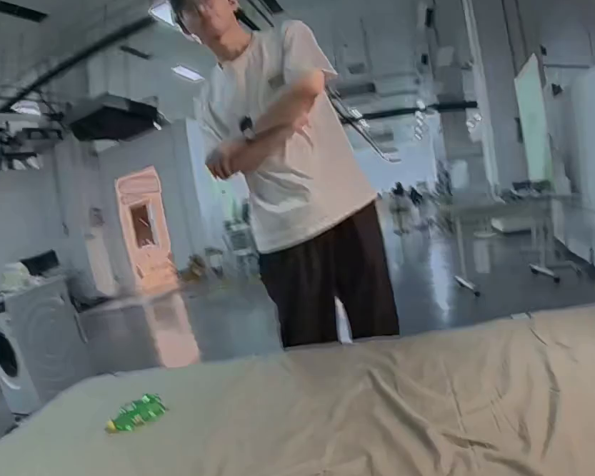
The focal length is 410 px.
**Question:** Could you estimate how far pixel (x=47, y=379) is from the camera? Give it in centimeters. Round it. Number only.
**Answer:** 246

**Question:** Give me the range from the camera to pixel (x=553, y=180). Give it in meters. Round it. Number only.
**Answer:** 3.29

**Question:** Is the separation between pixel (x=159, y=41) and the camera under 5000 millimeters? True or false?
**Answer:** False.

